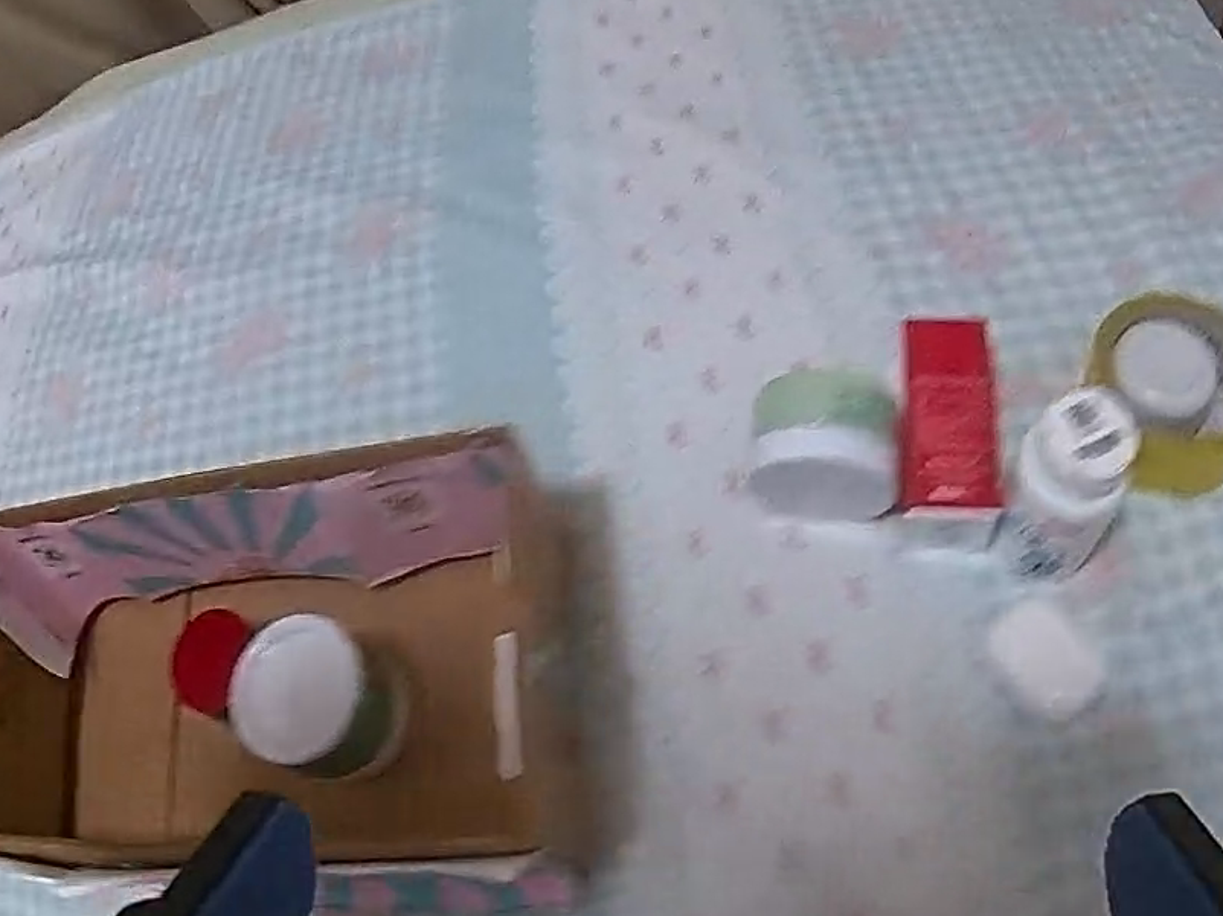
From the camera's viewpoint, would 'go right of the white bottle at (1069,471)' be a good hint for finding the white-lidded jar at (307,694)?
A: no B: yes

A

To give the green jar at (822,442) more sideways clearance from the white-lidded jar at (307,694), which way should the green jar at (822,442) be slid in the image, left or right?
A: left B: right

B

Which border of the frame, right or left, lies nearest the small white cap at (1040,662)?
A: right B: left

A

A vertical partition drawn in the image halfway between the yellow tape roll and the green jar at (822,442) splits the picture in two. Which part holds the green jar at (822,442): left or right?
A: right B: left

B

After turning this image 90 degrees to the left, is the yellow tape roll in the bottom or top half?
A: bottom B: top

B

